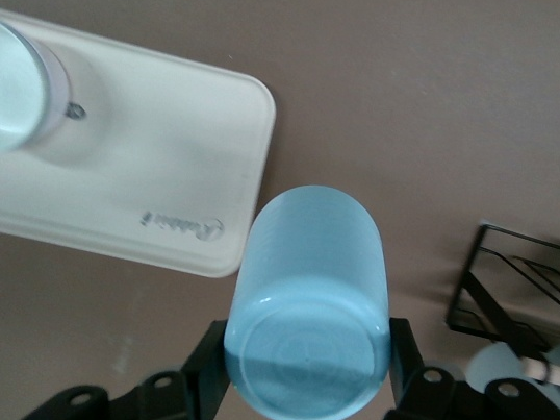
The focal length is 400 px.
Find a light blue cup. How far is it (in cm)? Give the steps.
Location: (308, 337)
Edge pixels: (232, 305), (387, 305)
Size in the image = 387 - 232 = 155 px
Physical size ≈ 5.4 cm
Depth = focal length × physical size / size in the image = 400 × 5.4 / 155 = 13.9 cm
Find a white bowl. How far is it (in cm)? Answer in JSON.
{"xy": [33, 76], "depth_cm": 37.5}
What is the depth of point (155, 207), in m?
0.43
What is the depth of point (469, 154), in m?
0.44
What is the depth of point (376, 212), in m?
0.45
